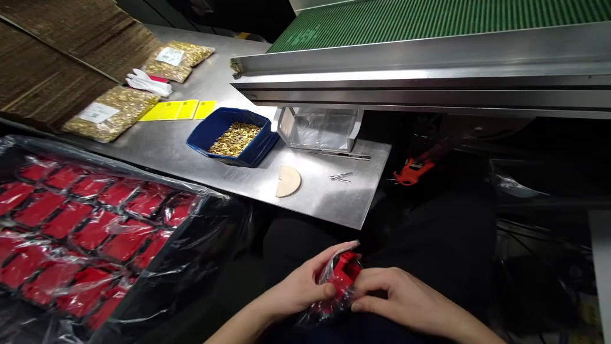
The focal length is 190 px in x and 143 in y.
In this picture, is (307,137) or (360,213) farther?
(307,137)

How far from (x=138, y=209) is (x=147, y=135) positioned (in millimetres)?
288

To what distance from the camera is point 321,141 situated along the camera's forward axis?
474 mm

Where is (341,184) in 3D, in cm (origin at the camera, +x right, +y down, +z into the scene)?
(8.9, 3.9, 44.9)

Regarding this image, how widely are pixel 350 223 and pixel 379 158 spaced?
0.21m

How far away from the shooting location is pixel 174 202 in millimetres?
489

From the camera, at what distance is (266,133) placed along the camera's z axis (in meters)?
0.46

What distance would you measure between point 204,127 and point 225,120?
2.20 inches

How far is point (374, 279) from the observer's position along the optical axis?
289 mm

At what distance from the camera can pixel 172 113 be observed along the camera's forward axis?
24.53 inches

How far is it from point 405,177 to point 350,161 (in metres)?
0.17

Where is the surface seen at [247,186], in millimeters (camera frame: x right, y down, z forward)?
(-139, 46, 501)

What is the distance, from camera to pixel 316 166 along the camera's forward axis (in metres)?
0.48

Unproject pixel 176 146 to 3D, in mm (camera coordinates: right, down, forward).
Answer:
(-346, -99, 574)

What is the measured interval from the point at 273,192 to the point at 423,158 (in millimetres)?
428

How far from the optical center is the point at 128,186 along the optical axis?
1.697ft

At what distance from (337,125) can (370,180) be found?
216mm

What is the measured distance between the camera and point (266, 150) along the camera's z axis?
495 millimetres

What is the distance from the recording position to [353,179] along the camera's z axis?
17.58 inches
